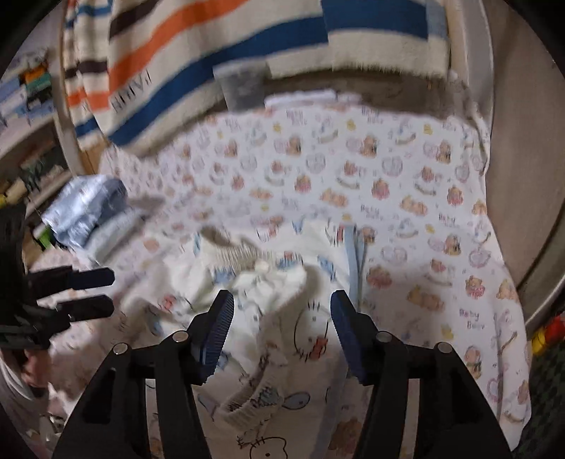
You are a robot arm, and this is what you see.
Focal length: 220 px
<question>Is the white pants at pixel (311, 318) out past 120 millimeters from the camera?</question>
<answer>yes</answer>
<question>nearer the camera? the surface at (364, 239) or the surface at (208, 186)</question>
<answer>the surface at (364, 239)</answer>
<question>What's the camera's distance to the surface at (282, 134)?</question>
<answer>360 millimeters</answer>
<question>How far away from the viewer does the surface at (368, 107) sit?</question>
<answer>290 millimeters</answer>
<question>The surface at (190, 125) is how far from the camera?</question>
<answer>418 millimeters</answer>
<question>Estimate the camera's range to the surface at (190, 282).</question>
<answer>243 millimeters</answer>
